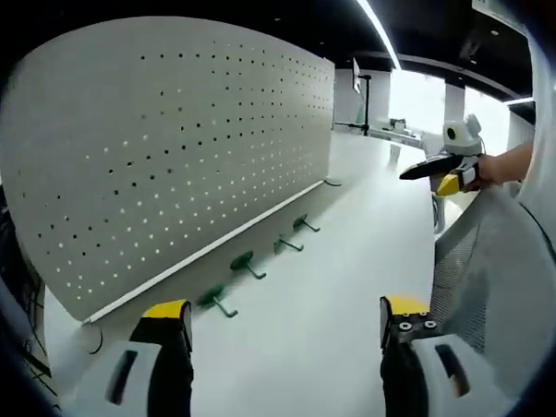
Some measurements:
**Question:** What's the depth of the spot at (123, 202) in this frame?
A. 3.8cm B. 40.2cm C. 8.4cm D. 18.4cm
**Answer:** D. 18.4cm

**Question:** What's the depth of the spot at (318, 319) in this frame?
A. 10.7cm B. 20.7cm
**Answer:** B. 20.7cm

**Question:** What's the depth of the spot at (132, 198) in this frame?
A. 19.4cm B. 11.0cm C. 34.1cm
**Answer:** A. 19.4cm

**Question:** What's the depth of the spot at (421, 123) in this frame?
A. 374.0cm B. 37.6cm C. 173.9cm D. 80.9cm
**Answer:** A. 374.0cm

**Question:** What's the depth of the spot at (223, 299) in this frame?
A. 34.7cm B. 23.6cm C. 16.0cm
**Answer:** B. 23.6cm

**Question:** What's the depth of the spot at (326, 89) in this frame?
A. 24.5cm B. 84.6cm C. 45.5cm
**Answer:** C. 45.5cm

